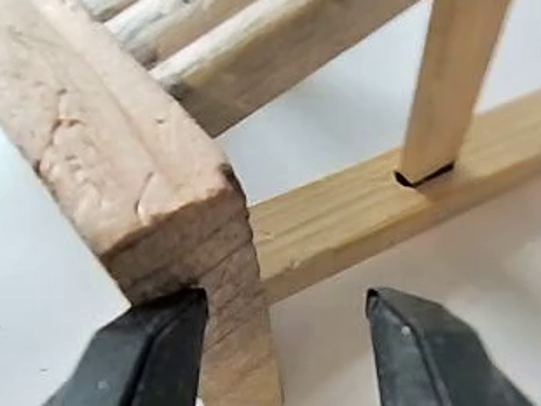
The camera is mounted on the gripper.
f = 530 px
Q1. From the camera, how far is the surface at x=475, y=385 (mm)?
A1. 63 mm

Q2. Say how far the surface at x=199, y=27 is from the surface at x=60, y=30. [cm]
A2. 2.6 cm

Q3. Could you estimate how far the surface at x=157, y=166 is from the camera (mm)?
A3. 86 mm

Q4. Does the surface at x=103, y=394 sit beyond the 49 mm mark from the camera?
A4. yes

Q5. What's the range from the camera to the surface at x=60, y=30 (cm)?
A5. 10.7 cm

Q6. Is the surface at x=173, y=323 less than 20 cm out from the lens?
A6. yes

